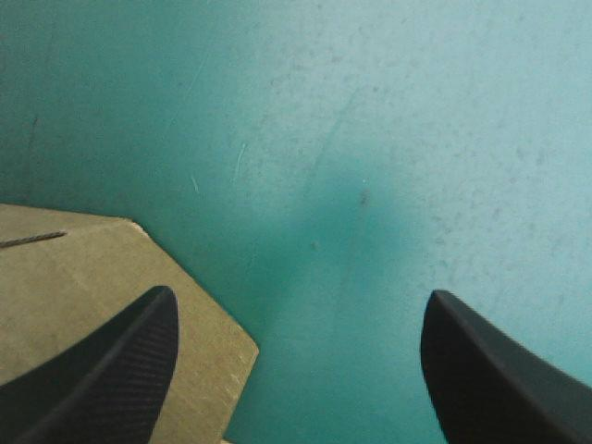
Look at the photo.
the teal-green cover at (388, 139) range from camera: 241 mm
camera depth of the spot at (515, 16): 229 mm
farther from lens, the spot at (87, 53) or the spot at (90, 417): the spot at (87, 53)
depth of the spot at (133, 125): 256 mm
